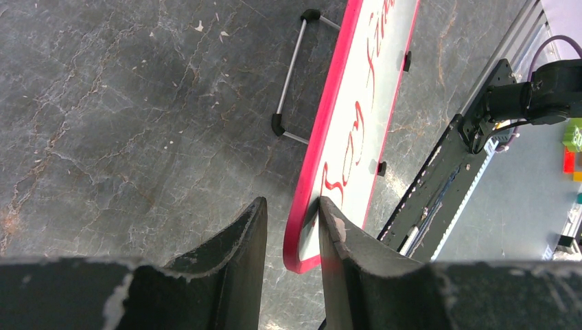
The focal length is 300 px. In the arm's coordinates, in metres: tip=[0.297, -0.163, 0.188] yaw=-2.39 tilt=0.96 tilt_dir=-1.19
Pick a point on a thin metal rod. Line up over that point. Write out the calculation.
Thin metal rod: at (289, 72)
Going straight down, the gripper lands at: (291, 203)
Error right in the image ~ 0.088 m
Error up in the image ~ 0.125 m
Image right, in the arm's axes = (cos(yaw), sin(yaw)) = (cos(-2.39), sin(-2.39)) = (-0.731, -0.683)
Image up, in the arm's axes = (-sin(yaw), cos(yaw)) = (0.683, -0.731)
Move = error right * image right + error up * image up = 0.088 * (-0.731, -0.683) + 0.125 * (0.683, -0.731) = (0.021, -0.151) m
New position = tip + move = (0.297, -0.163) + (0.021, -0.151) = (0.318, -0.314) m
Length of the move = sqrt(0.021**2 + (-0.151)**2) = 0.152 m
Already lined up (within 0.02 m)? 0.152 >= 0.02, so no
